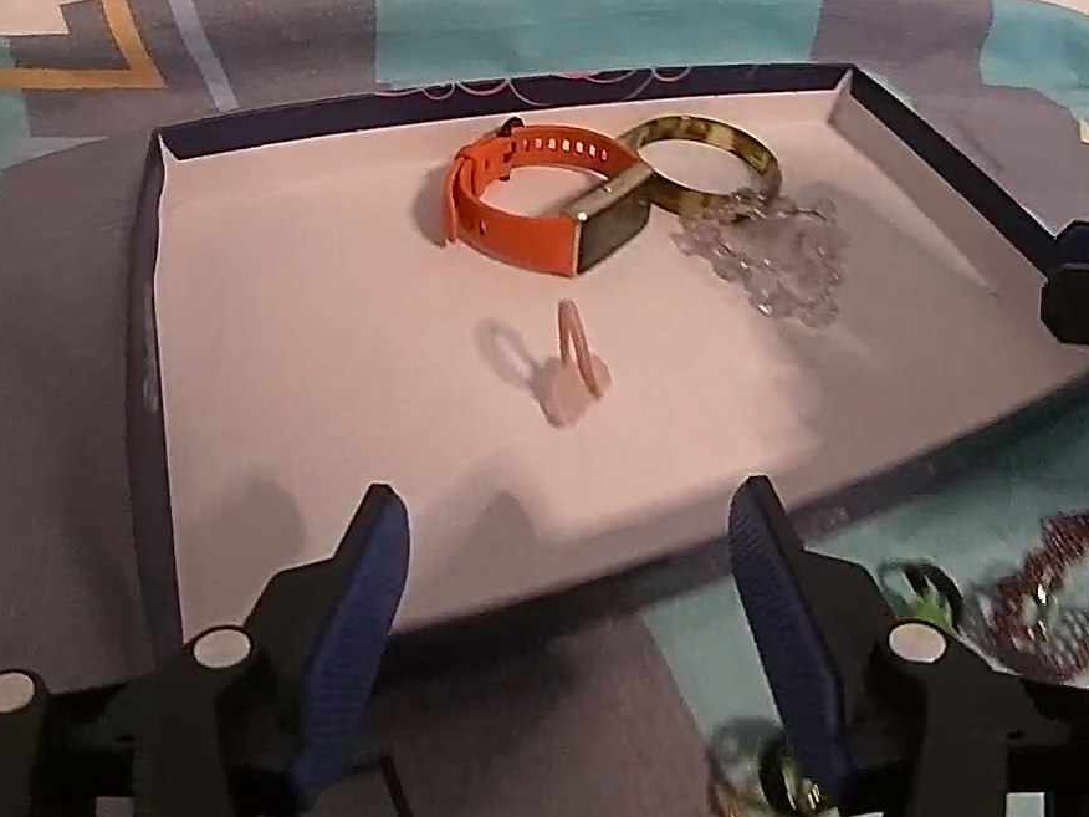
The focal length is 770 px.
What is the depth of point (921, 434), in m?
0.21
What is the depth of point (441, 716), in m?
0.14
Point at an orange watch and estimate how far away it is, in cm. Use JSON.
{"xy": [562, 245], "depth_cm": 22.9}
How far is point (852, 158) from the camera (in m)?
0.32
